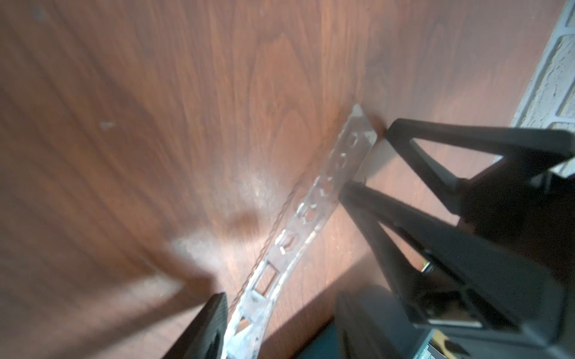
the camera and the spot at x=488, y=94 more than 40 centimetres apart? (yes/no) no
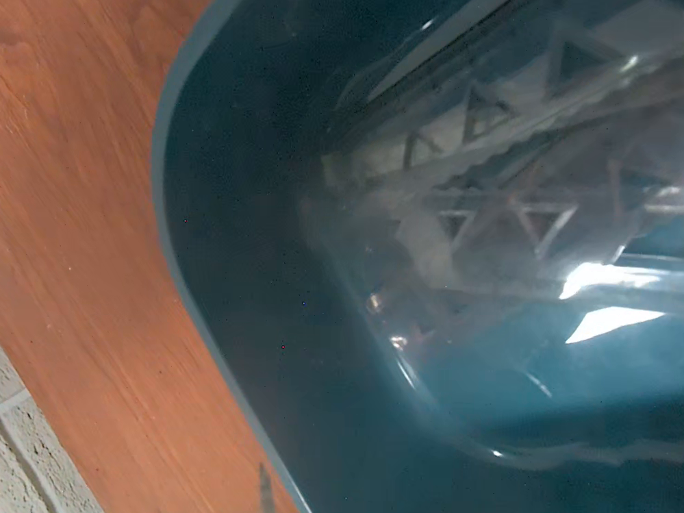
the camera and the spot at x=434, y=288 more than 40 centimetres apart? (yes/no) no
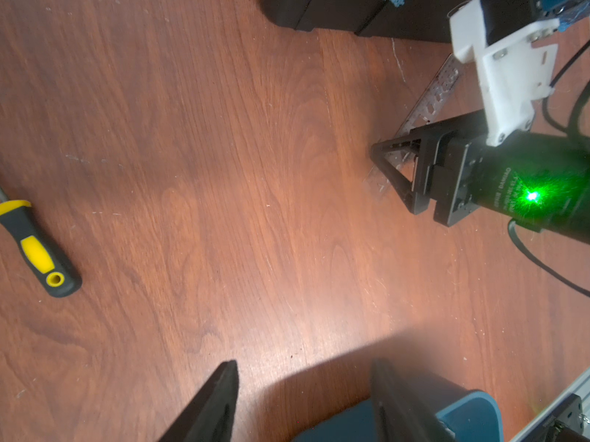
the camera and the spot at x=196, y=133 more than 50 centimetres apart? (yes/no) no
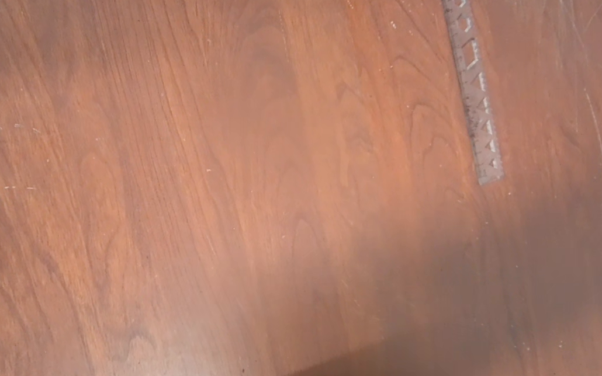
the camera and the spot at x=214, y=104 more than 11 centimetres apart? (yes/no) yes
